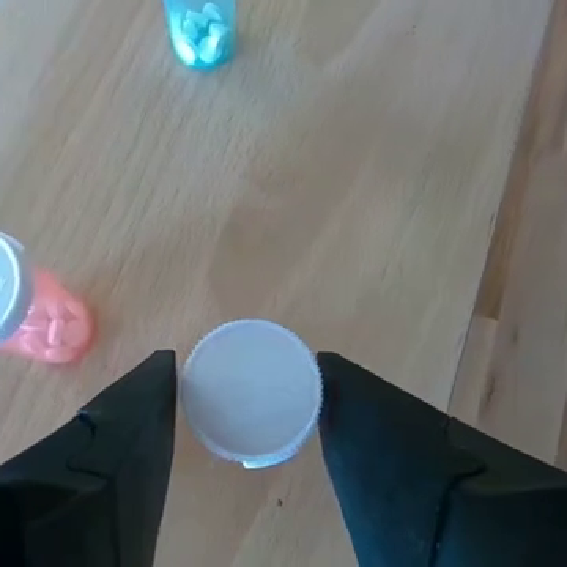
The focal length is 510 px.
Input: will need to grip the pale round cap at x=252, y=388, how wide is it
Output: Approximately 1.0 inches.
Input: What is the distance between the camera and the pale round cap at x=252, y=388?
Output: Roughly 3.5 inches from the viewpoint.
